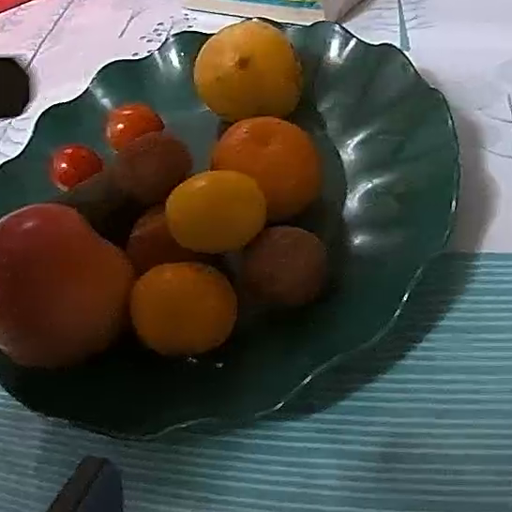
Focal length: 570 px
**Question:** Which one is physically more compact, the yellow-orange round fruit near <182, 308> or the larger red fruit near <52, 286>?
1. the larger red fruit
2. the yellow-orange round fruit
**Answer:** 2.

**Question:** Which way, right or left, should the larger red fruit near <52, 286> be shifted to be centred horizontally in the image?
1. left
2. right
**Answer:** 2.

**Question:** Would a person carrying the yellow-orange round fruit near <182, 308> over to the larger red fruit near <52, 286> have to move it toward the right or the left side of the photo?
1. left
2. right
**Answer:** 1.

